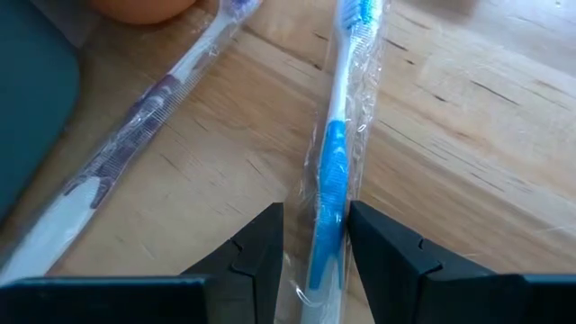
Ignoring sideways offset, the teal bin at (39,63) is ahead of the fingertips along the gripper's pointing direction by 0.5 in.
The alignment correction needed for the blue toothbrush at (335,156) in the gripper's frame is 0.2 in right and 0.8 in up.
Seen from the wrist camera, the teal bin is offset from the fingertips by 4.0 in left.
The z-distance from the camera to the blue toothbrush at (335,156) is 4.1 in.
